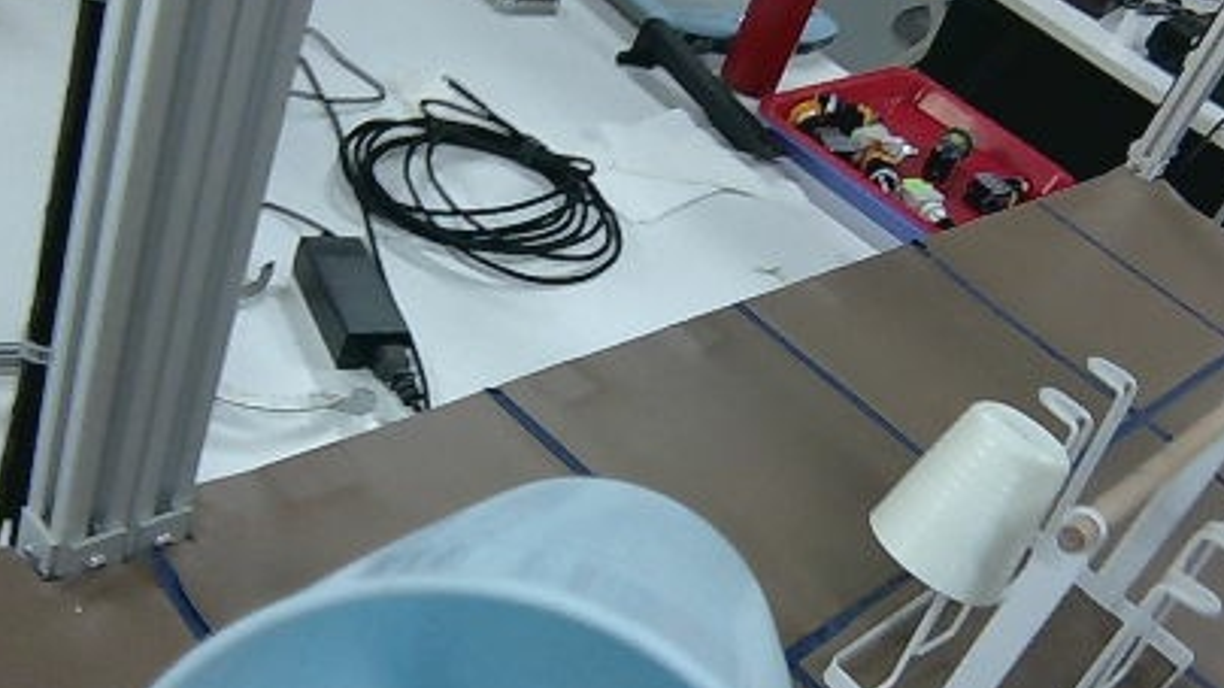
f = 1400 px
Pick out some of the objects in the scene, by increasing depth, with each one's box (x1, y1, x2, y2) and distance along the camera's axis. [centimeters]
1. white cup: [870, 400, 1069, 606], 67.7 cm
2. black power adapter: [294, 236, 418, 409], 91.0 cm
3. coiled black cable: [339, 79, 621, 285], 112.1 cm
4. red plastic tray: [760, 67, 1076, 236], 157.3 cm

